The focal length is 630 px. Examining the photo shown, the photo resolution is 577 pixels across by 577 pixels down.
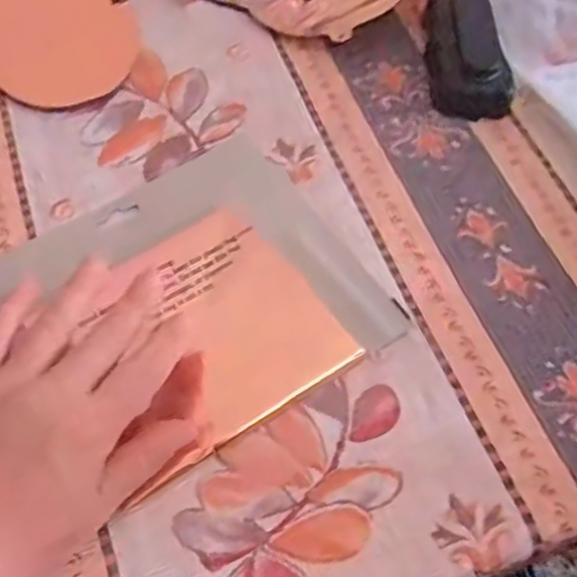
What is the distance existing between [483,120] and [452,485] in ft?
0.813

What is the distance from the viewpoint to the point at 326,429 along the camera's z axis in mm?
312

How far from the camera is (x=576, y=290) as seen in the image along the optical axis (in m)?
0.363

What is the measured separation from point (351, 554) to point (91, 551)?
12.0cm

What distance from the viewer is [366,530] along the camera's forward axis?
0.934 ft

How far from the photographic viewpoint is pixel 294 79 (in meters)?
0.442

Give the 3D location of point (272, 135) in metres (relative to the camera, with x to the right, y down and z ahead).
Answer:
(-0.010, -0.095, 0.413)

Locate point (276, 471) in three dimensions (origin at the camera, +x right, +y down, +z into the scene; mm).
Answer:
(-6, 90, 299)

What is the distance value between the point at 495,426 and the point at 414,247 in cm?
11.4

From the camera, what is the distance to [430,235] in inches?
14.97

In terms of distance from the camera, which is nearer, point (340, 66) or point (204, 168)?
point (204, 168)

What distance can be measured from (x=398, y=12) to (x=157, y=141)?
0.669 feet

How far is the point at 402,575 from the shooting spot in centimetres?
27.6

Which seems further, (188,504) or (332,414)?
(332,414)

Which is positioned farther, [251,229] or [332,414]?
[251,229]

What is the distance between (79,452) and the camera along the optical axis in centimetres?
25.1

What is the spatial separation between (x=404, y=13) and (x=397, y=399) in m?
0.297

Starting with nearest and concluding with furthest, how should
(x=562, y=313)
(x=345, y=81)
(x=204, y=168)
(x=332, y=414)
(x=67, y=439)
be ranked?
1. (x=67, y=439)
2. (x=332, y=414)
3. (x=562, y=313)
4. (x=204, y=168)
5. (x=345, y=81)

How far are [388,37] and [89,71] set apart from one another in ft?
0.679

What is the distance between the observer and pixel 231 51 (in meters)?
0.452

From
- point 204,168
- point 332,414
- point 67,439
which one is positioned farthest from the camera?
point 204,168

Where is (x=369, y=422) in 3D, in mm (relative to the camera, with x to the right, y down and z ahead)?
(42, 69, 316)

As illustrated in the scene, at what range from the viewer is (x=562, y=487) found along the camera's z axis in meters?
0.300
